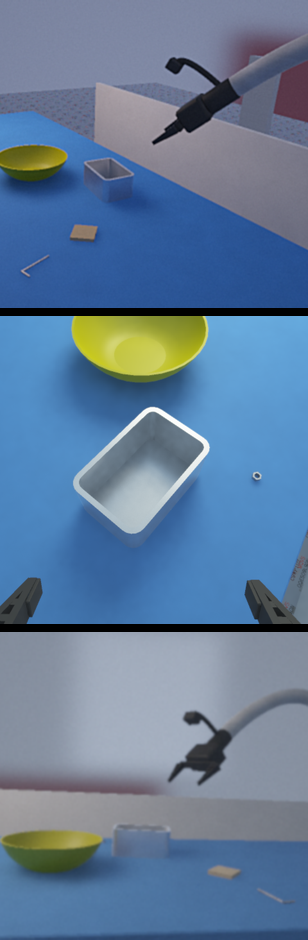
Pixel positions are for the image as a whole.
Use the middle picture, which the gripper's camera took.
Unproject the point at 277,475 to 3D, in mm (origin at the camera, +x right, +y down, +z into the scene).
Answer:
(148, 7, 357)

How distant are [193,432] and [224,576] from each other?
0.498 feet

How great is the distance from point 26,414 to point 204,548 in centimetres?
28.0

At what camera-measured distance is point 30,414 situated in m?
0.381

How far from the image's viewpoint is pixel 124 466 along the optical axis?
34.9cm

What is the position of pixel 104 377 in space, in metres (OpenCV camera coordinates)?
(-0.071, -0.132, 0.416)

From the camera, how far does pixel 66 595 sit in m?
0.285

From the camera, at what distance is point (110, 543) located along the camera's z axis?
311 millimetres

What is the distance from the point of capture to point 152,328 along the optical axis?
453 mm

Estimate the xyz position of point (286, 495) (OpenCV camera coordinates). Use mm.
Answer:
(154, 30, 346)

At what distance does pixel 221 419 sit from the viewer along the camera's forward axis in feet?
1.284

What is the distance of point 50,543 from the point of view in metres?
0.307

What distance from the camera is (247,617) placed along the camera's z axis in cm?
28.5

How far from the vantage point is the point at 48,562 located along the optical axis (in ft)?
0.980

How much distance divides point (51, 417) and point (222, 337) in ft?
0.959
